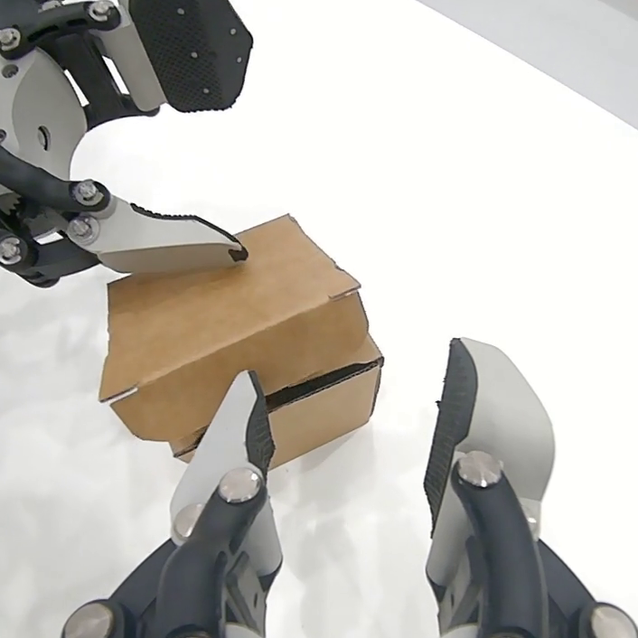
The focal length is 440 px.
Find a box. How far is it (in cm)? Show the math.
Position in the image: (285, 315)
Edge pixels: (111, 406), (363, 308)
Apparent span = √((363 - 111)² + (406 - 308)²) = 270 px
Actual span ≈ 8.4 cm
Distance = focal length × actual span / apparent span = 440 × 8.4 / 270 = 13.7 cm
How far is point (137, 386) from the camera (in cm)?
12.9
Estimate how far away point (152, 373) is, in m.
0.13
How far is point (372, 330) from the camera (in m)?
0.26
